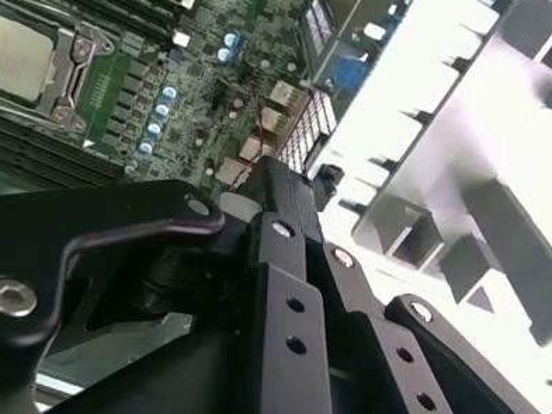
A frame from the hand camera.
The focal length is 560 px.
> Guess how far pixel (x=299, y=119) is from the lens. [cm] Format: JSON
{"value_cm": 32.0}
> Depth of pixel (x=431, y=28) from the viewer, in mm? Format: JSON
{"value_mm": 179}
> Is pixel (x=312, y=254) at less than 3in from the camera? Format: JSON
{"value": false}
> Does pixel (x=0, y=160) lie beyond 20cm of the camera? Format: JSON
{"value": true}
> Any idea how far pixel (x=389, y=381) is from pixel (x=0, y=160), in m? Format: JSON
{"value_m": 0.344}
